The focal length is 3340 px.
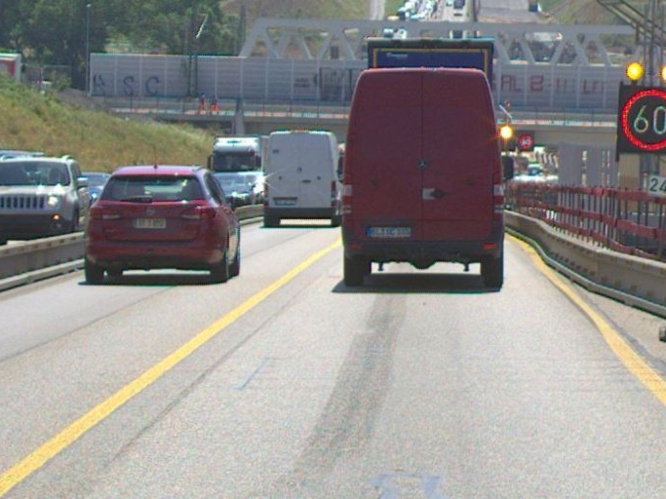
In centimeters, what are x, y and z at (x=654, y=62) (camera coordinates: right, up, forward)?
(647, 373, 6699)

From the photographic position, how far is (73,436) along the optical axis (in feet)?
59.0

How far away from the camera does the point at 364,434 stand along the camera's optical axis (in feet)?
59.9

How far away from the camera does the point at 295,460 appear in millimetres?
16774

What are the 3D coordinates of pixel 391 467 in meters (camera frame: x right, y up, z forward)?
(0.29, -1.06, 16.40)

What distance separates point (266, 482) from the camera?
15.5 meters

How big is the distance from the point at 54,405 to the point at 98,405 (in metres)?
0.27

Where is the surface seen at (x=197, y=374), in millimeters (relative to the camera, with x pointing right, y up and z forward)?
(-943, -867, 23285)

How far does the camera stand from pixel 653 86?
220 ft

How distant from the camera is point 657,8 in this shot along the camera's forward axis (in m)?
68.2

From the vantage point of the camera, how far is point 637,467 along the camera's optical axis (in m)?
16.5

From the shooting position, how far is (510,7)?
67303 millimetres

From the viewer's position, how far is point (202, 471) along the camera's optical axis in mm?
16141
